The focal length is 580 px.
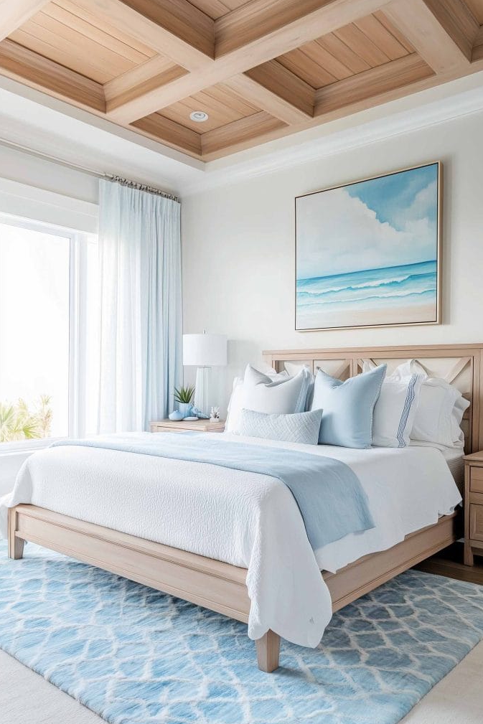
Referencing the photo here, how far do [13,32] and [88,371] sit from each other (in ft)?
8.02

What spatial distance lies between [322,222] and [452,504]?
2.24 m

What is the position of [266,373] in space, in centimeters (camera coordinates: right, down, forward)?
(19, 9, 452)

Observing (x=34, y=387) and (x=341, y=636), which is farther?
(x=34, y=387)

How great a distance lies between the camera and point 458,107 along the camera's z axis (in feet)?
12.1

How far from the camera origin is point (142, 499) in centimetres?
259

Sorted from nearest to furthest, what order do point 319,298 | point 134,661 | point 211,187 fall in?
1. point 134,661
2. point 319,298
3. point 211,187

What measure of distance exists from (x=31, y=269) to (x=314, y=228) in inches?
86.3

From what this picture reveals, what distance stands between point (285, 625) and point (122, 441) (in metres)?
1.51

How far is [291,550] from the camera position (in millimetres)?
2091

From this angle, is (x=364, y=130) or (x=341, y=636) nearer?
(x=341, y=636)

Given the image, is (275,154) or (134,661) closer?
(134,661)

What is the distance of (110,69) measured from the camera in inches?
146

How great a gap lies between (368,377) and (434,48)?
182 cm

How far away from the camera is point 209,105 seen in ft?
13.6

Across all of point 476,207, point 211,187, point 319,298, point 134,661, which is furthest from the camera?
point 211,187

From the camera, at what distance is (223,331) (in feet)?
16.7

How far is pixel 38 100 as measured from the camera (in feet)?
12.1

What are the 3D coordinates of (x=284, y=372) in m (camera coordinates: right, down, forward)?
(0.33, 0.08, 4.41)

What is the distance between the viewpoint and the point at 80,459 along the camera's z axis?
3.00 metres

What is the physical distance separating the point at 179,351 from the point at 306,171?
1.91 m

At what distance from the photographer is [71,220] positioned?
14.9 ft

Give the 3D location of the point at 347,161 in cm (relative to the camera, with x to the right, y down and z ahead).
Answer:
(78, -147, 428)
